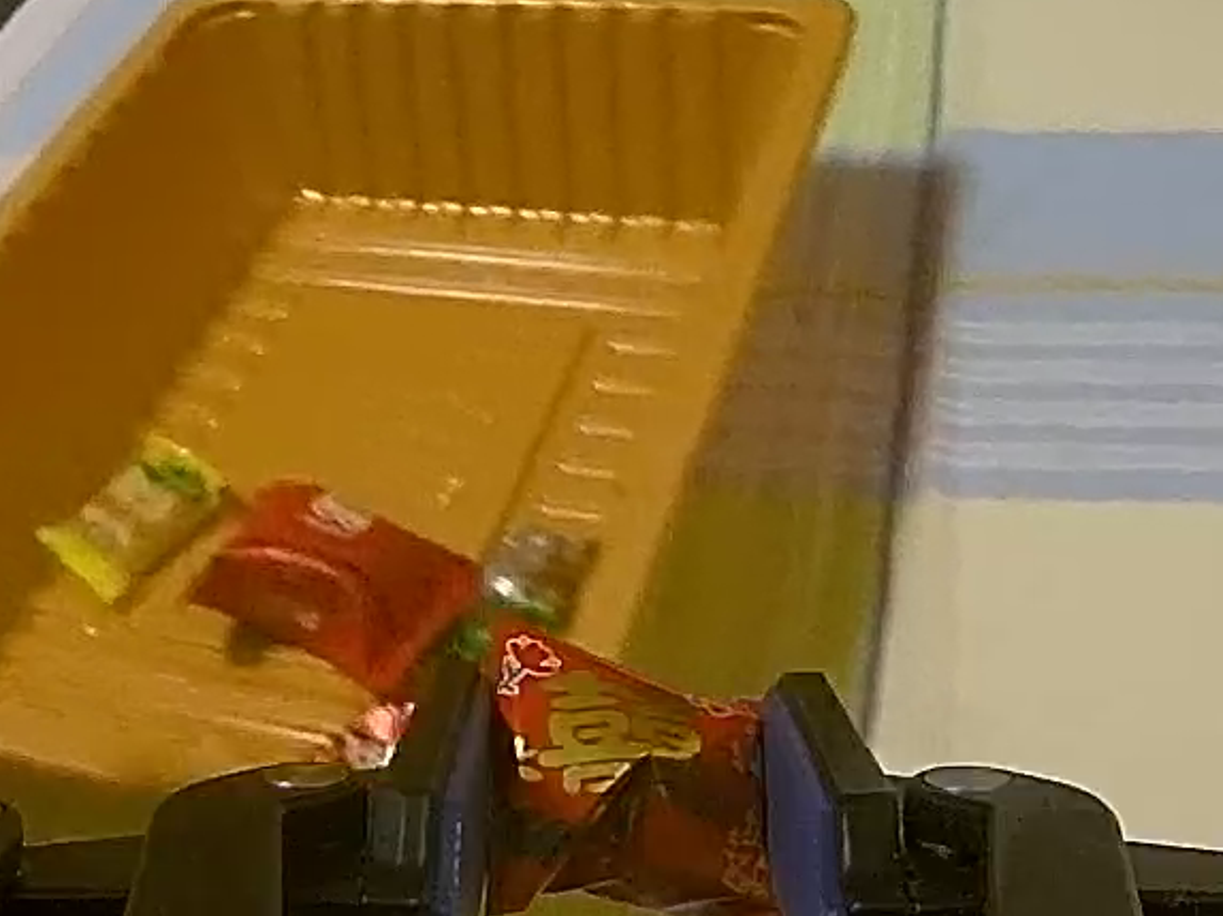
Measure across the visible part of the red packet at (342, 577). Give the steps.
Real size ≈ 3.6 cm
Edge pixels: (306, 656), (372, 514)
Size in pixels = √((372 − 306)² + (656 − 514)²) = 157 px
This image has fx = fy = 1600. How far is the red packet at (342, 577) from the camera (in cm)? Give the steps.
Distance from the camera = focal length × real size ÷ size in pixels = 1600 × 3.6 ÷ 157 = 36.7 cm
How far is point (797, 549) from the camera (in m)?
0.36
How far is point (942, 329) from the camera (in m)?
0.41
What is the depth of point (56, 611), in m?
0.38
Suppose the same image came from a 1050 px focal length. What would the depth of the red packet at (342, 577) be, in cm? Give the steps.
Distance from the camera = focal length × real size ÷ size in pixels = 1050 × 3.6 ÷ 157 = 24.1 cm
